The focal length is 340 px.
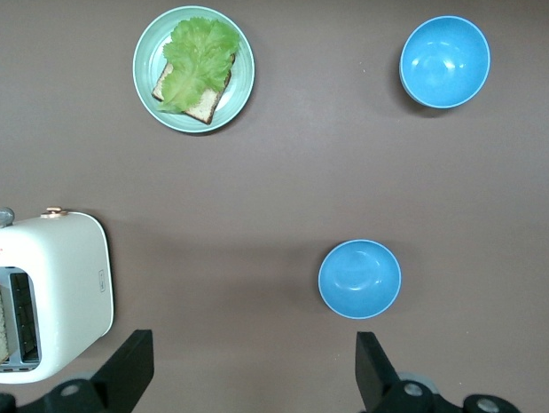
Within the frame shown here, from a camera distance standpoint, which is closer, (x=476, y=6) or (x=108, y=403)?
(x=108, y=403)

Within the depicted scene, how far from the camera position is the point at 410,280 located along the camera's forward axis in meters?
0.606

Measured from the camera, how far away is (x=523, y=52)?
21.91 inches

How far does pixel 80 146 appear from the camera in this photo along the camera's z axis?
1.992 feet

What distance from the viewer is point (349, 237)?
603 mm

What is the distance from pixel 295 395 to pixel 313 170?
0.422m

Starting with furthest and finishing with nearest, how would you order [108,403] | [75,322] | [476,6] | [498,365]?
[498,365], [476,6], [75,322], [108,403]

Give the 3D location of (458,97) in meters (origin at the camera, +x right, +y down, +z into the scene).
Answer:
(0.296, -0.176, 0.549)

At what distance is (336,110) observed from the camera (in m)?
0.581

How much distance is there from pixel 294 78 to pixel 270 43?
0.071 m

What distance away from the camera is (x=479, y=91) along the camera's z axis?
56.6cm

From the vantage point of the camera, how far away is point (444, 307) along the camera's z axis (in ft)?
1.996

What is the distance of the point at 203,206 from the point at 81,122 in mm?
260

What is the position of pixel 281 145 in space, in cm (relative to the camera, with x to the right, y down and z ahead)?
(1.2, -10.5, 59.1)

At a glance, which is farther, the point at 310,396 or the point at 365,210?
the point at 310,396

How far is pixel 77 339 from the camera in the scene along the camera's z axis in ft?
1.704

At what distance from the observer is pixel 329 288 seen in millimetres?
592

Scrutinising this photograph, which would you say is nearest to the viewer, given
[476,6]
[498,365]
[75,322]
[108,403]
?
[108,403]

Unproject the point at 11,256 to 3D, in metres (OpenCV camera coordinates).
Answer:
(-0.350, 0.066, 0.458)

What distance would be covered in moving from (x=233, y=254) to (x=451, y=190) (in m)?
0.396

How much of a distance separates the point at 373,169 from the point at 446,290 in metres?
0.254

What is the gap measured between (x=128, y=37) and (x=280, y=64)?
263 mm

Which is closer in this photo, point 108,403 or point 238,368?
point 108,403
